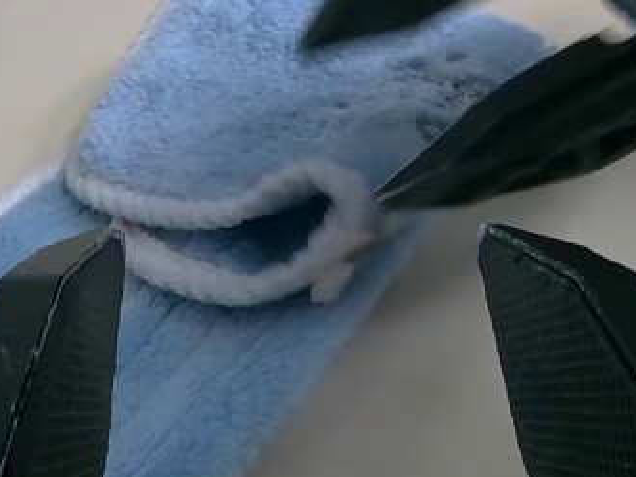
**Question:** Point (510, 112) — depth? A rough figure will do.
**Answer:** 0.14 metres from the camera.

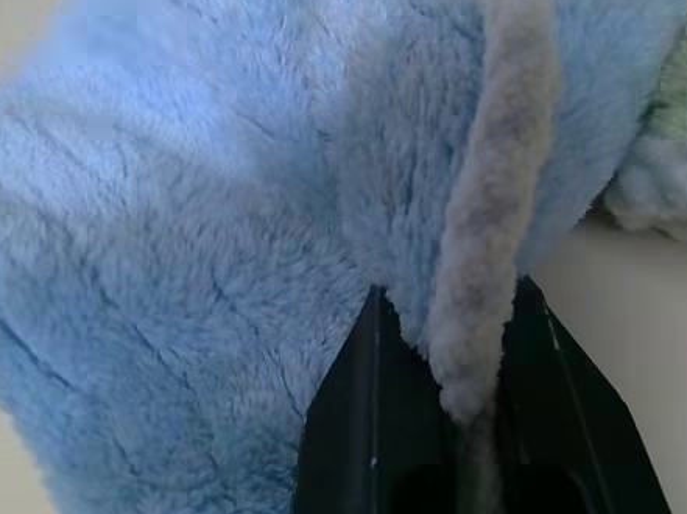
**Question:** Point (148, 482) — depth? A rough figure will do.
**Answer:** 0.08 metres from the camera.

